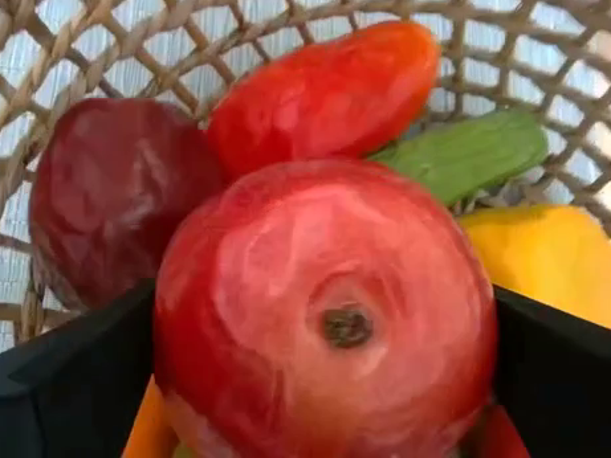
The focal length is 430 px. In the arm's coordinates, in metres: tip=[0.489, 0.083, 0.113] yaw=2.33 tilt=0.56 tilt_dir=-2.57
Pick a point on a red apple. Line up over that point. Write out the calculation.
Red apple: pixel (321, 327)
Where the gripper would land: (320, 294)
Error right in the picture ≈ -0.006 m
Error up in the picture ≈ -0.007 m
Picture right, in the arm's axes = (cos(yaw), sin(yaw)) = (cos(2.33), sin(2.33)) = (-0.688, 0.725)
Picture up, in the arm's axes = (-sin(yaw), cos(yaw)) = (-0.725, -0.688)
Move = error right × picture right + error up × picture up = -0.006 × (-0.688, 0.725) + (-0.007) × (-0.725, -0.688) = (0.009, 0.000) m
New position = tip + move = (0.489, 0.083) + (0.009, 0.000) = (0.498, 0.083) m
Distance to move = √(0.009² + 0.000²) = 0.009 m
Lined up before the move (within 0.02 m)? 0.009 < 0.02, so yes
